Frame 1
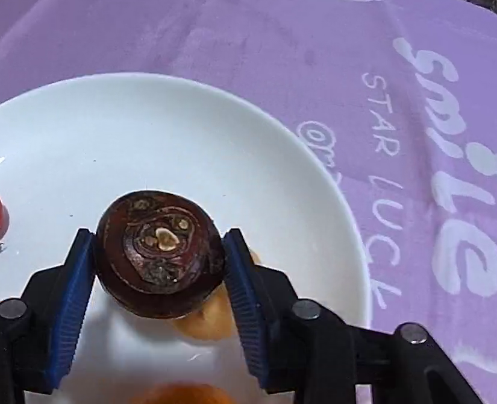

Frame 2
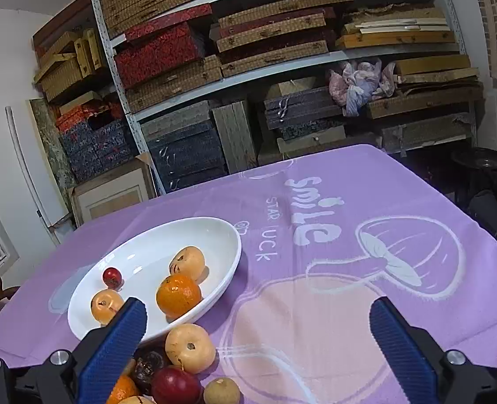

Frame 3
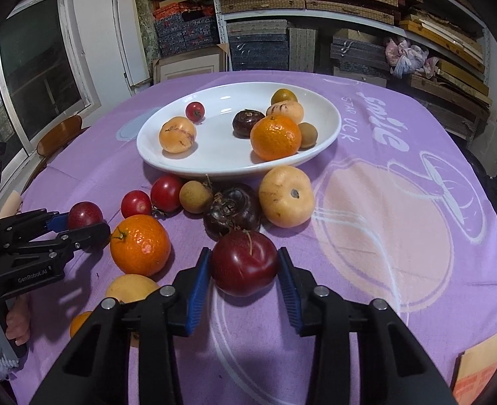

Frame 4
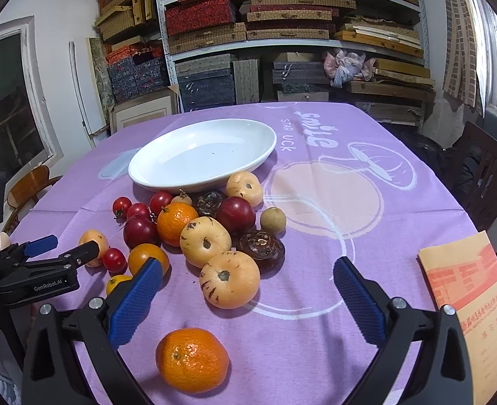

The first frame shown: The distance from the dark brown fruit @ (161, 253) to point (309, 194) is 101 mm.
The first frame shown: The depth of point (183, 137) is 215 mm.
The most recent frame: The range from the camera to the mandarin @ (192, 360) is 91 mm.
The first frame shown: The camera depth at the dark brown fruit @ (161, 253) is 106 mm.
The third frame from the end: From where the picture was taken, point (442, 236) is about 260 mm away.
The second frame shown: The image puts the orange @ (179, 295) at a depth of 250 mm.
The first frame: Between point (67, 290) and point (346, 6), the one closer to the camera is point (67, 290).
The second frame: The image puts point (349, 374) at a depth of 163 mm.
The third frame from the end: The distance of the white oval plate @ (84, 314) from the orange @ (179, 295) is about 169 mm.
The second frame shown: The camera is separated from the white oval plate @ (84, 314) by 295 mm.
